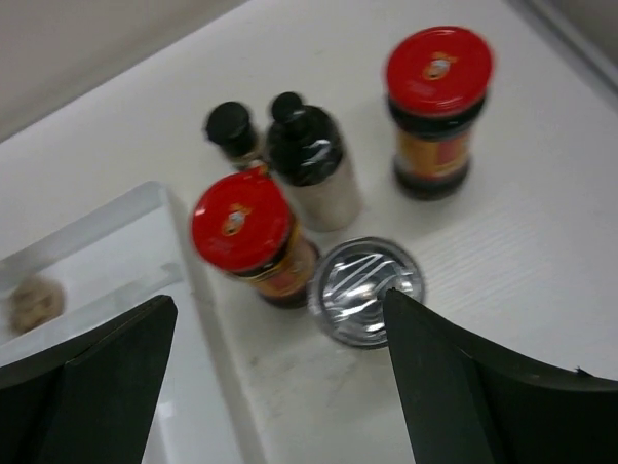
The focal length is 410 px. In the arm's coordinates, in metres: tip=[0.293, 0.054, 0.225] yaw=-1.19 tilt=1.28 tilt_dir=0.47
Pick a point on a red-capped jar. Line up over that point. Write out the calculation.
Red-capped jar: at (438, 71)
Going straight down, the gripper lands at: (326, 338)
Gap right in the picture ≈ 0.081 m
Gap up in the picture ≈ 0.156 m
Picture right, in the arm's axes = (cos(yaw), sin(yaw)) = (cos(-1.19), sin(-1.19)) = (0.372, -0.928)
Picture up, in the arm's axes = (-sin(yaw), cos(yaw)) = (0.928, 0.372)
Move = gap right × picture right + gap up × picture up = 0.081 × (0.372, -0.928) + 0.156 × (0.928, 0.372) = (0.175, -0.017) m
Goal = tip + move = (0.293, 0.054) + (0.175, -0.017) = (0.468, 0.037) m
Distance to move = √(0.175² + (-0.017)²) = 0.176 m
Lined up to begin with (within 0.02 m)? 0.176 ≥ 0.02, so no
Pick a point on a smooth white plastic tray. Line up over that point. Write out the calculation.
Smooth white plastic tray: at (119, 257)
Going straight down, the gripper lands at: (326, 338)
Gap right in the picture ≈ -0.249 m
Gap up in the picture ≈ 0.123 m
Picture right, in the arm's axes = (cos(yaw), sin(yaw)) = (cos(-1.19), sin(-1.19)) = (0.372, -0.928)
Picture up, in the arm's axes = (-sin(yaw), cos(yaw)) = (0.928, 0.372)
Move = gap right × picture right + gap up × picture up = -0.249 × (0.372, -0.928) + 0.123 × (0.928, 0.372) = (0.022, 0.277) m
Goal = tip + move = (0.293, 0.054) + (0.022, 0.277) = (0.315, 0.331) m
Distance to move = √(0.022² + 0.277²) = 0.278 m
Lined up to begin with (within 0.02 m)? 0.278 ≥ 0.02, so no
